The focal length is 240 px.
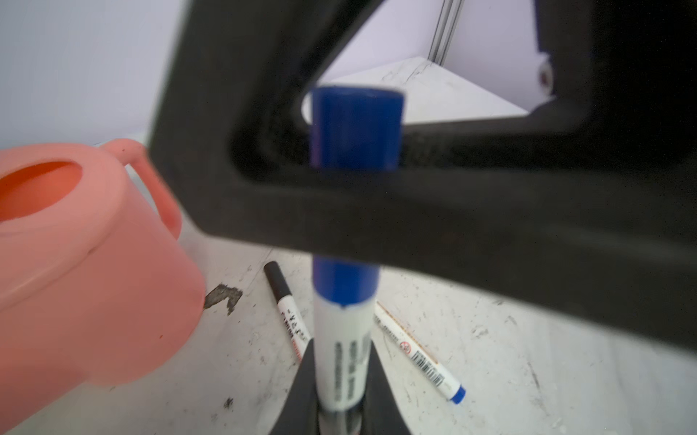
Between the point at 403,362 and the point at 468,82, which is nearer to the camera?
the point at 403,362

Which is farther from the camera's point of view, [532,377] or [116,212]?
[532,377]

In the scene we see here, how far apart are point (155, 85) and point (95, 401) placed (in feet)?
1.055

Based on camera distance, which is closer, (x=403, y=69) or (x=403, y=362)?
(x=403, y=362)

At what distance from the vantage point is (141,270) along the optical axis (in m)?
0.134

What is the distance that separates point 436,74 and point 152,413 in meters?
0.637

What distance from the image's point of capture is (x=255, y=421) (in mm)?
163

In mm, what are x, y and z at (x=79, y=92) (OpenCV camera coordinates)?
(-298, -130, 278)

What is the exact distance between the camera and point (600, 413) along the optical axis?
0.593 ft

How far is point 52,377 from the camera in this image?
4.85 inches

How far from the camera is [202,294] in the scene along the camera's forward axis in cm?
20.5

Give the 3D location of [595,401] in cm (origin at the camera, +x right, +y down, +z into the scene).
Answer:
(19.2, 13.2, 18.5)

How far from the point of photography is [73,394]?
0.164 meters

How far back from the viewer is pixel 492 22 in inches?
19.50

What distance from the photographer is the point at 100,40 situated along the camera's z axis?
0.265 m

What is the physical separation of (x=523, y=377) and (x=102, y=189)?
0.978 feet

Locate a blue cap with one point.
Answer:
(356, 127)

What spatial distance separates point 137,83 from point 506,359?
1.574ft

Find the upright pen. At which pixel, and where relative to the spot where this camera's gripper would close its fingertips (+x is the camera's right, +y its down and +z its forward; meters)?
(342, 361), offset (0.001, -0.017, -0.034)
